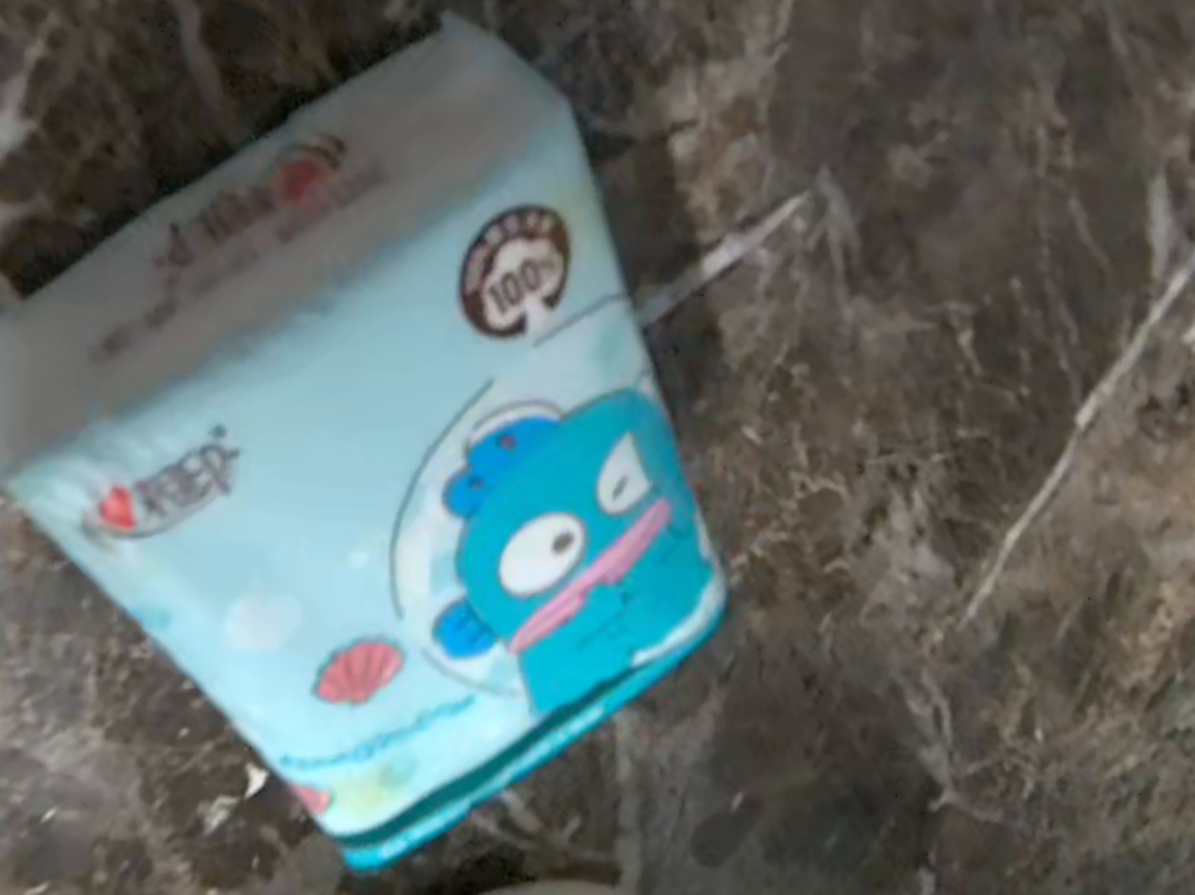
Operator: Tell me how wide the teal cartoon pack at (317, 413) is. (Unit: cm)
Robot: 4.9 centimeters
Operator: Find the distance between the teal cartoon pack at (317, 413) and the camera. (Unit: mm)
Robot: 91 millimeters
